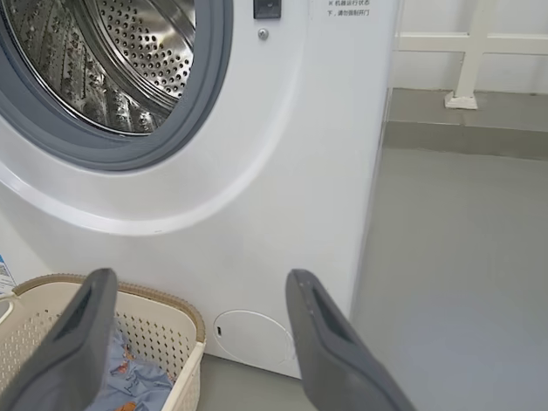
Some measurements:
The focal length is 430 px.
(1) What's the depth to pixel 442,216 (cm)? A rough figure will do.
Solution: around 89 cm
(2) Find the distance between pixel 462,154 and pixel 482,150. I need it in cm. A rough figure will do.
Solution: around 4 cm
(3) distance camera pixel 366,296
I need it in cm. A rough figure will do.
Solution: around 70 cm
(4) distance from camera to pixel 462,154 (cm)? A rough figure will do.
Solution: around 110 cm
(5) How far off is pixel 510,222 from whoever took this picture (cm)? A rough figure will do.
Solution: around 87 cm
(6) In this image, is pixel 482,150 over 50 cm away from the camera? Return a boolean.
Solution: true
